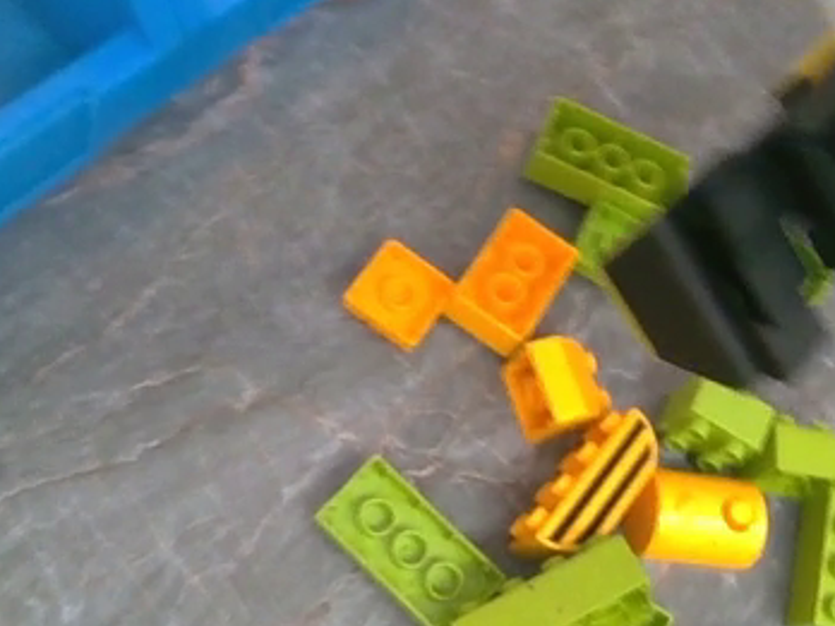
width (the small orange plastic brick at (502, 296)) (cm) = 3.3
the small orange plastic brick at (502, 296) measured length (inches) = 2.1
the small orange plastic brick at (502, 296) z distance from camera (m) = 0.362
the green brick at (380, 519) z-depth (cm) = 33.2
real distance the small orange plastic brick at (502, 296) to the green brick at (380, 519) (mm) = 97
